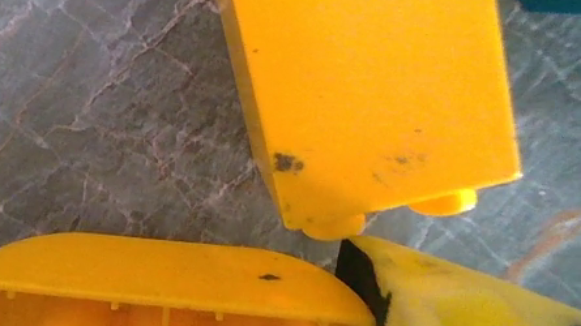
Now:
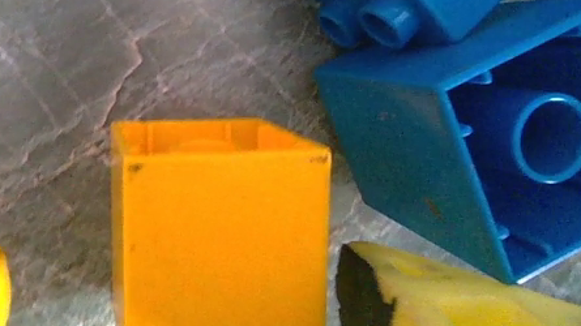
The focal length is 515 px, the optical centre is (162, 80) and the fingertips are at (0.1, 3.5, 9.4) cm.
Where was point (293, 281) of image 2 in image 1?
[458, 57]
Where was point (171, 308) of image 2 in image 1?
[314, 110]
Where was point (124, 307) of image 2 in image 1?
[260, 121]
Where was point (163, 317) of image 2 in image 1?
[308, 123]
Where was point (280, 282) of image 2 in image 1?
[441, 61]
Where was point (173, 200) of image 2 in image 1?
out of view
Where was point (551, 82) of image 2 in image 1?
out of view
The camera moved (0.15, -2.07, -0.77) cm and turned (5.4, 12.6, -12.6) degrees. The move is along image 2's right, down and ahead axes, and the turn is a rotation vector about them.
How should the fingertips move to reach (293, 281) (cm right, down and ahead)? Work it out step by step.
In image 1: (458, 57)
Lens distortion: small
Corrected for the turn = (458, 57) rotated by (-5.4, -12.6, 12.6) degrees = (317, 153)
Shift in y = 153 - 281 = -128 px
Pixels from centre = 153 - 80 = 73 px
Depth = (focal length * move down - pixels from centre * move ahead) / shift = (515 * (-2.07) - 73 * (-0.77)) / (-128) = (-1066.05 - (-56.21)) / (-128) = -1009.84 / (-128) = 7.9 cm
Right of the camera = (x - centre x) * depth / focal length = (293 - 162) * 7.9 / 515 = 2.0 cm
Down from the camera = (y - centre y) * depth / focal length = (281 - 80) * 7.9 / 515 = 3.1 cm
From the fingertips = (right, down, depth) - fingertips = (2.0, 3.1, 7.9) - (0.1, 3.5, 9.4) = (1.9, -0.4, -1.5) cm
Between the fingers? yes
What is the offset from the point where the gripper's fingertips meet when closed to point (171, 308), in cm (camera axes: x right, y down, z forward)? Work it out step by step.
In image 1: (314, 110)
Lens distortion: small
Corrected for the turn = (314, 110) rotated by (-5.4, -12.6, 12.6) degrees = (183, 176)
Shift in y = 176 - 308 = -132 px
Pixels from centre = 176 - 80 = 96 px
Depth = (focal length * move down - pixels from centre * move ahead) / shift = (515 * (-2.07) - 96 * (-0.77)) / (-132) = (-1066.05 - (-73.92)) / (-132) = -992.13 / (-132) = 7.5 cm
Right of the camera = (x - centre x) * depth / focal length = (171 - 162) * 7.5 / 515 = 0.1 cm
Down from the camera = (y - centre y) * depth / focal length = (308 - 80) * 7.5 / 515 = 3.3 cm
From the fingertips = (right, down, depth) - fingertips = (0.1, 3.3, 7.5) - (0.1, 3.5, 9.4) = (0.0, -0.2, -1.9) cm
Between the fingers? yes
